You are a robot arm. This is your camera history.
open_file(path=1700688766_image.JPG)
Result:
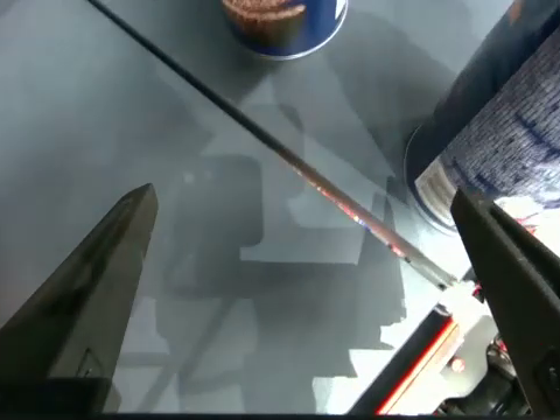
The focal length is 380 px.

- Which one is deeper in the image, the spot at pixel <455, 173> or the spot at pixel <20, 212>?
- The spot at pixel <20, 212>.
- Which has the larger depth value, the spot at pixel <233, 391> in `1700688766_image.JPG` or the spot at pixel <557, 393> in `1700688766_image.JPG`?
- The spot at pixel <233, 391> in `1700688766_image.JPG`.
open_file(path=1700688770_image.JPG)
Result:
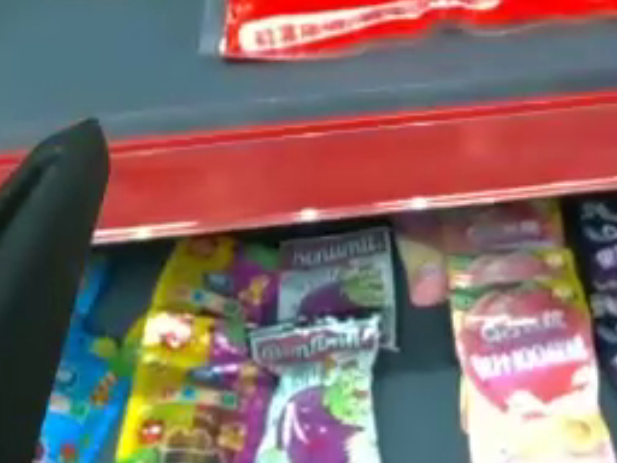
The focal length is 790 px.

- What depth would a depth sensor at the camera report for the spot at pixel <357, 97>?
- 29.2 centimetres.
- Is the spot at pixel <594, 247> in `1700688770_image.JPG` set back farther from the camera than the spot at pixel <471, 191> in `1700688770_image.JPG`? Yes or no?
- Yes.
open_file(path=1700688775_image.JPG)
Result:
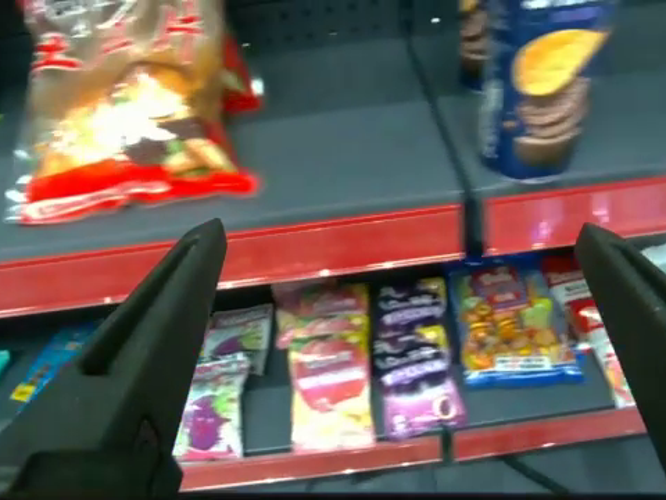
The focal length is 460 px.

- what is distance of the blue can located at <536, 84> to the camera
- 25.6 centimetres.
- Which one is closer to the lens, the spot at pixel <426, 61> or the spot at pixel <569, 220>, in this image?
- The spot at pixel <569, 220>.
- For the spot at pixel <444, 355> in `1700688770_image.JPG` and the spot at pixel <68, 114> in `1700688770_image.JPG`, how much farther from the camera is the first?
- 35.8 centimetres.
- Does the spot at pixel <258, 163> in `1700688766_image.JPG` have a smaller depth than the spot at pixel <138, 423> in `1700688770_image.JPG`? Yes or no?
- Yes.
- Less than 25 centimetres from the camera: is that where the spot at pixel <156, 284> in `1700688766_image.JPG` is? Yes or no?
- Yes.
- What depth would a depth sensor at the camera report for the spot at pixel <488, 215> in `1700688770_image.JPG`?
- 71.8 centimetres.
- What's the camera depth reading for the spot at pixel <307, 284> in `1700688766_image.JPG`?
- 18.1 centimetres.
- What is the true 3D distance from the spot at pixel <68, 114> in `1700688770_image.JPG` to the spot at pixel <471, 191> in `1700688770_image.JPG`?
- 15.2 centimetres.
